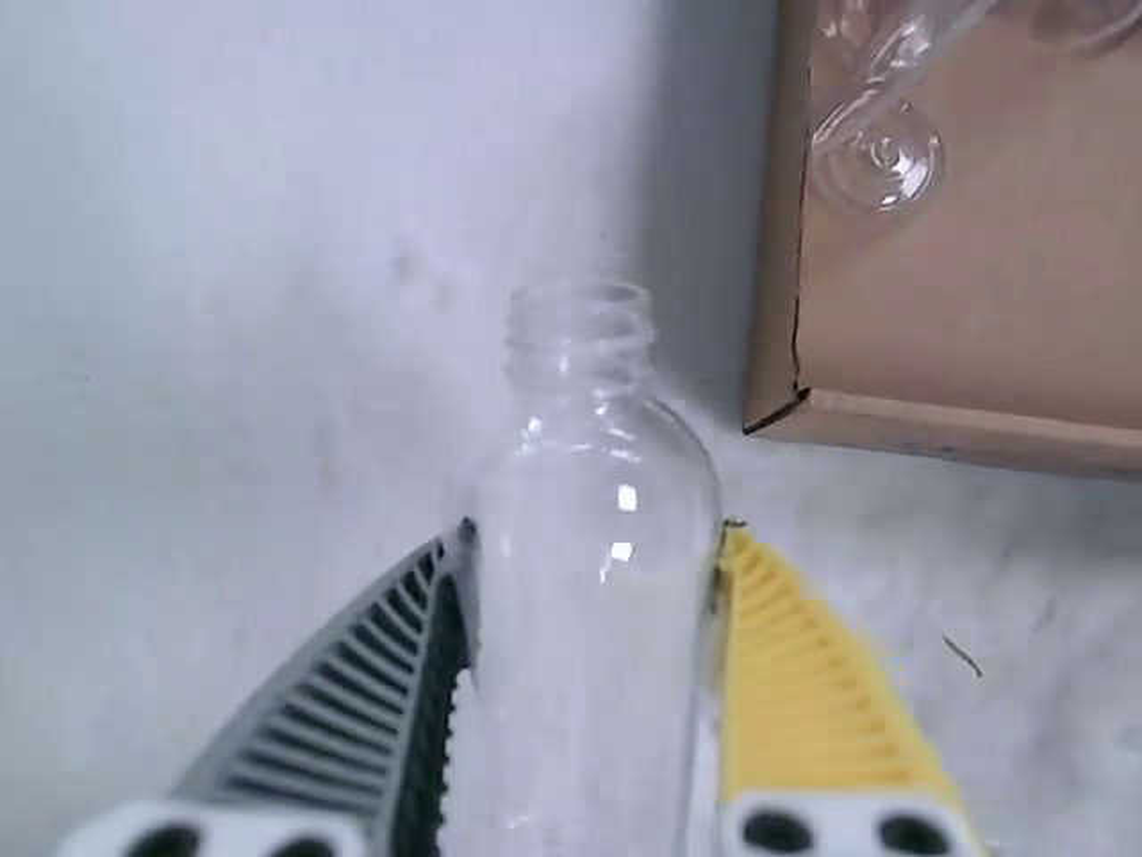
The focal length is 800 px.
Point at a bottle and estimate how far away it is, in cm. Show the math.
Pixel: (593, 504)
Opposite edges: (475, 569), (711, 569)
Apparent size = 711 − 475 = 236 px
True size ≈ 3.5 cm
Distance from the camera = focal length × true size ÷ apparent size = 800 × 3.5 ÷ 236 = 11.9 cm
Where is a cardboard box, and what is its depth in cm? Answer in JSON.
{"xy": [969, 331], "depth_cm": 22.1}
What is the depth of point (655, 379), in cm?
21.9
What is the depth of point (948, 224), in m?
0.225
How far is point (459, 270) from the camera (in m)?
0.224
